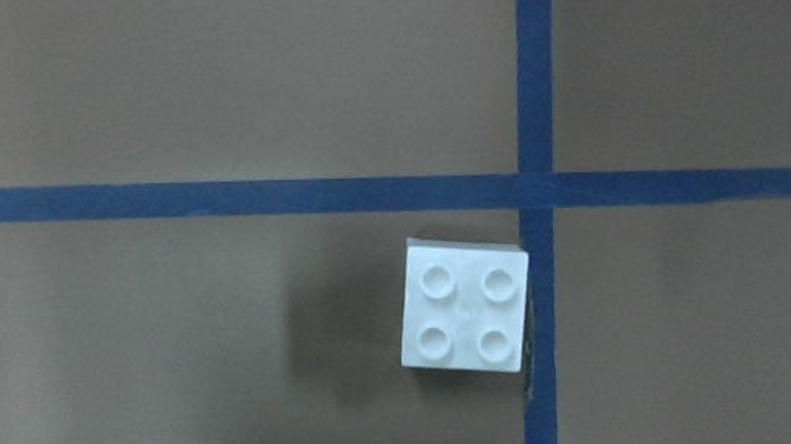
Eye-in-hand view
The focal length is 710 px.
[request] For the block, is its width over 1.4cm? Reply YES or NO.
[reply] YES
